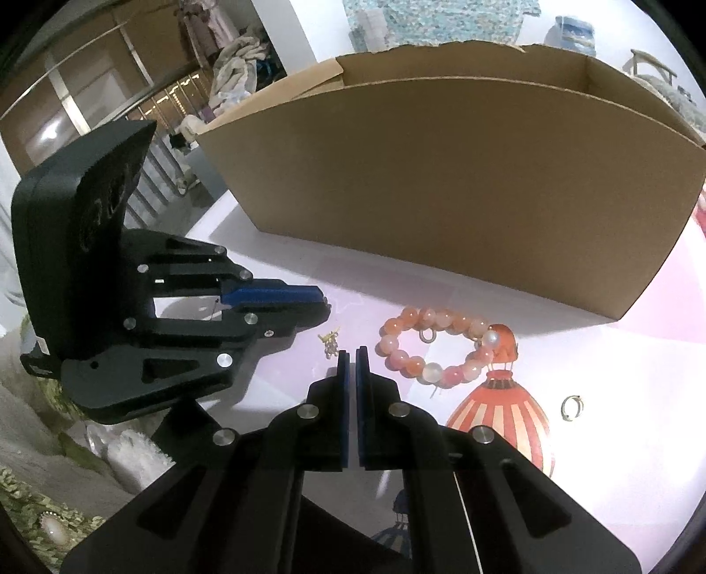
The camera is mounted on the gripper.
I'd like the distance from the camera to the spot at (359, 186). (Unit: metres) 0.14 m
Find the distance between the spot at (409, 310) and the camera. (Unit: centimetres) 16 cm
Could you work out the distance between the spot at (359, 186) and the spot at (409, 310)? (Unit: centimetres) 8 cm
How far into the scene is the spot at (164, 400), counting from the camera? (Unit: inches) 3 in
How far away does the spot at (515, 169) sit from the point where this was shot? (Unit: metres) 0.08 m
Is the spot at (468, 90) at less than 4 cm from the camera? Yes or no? no
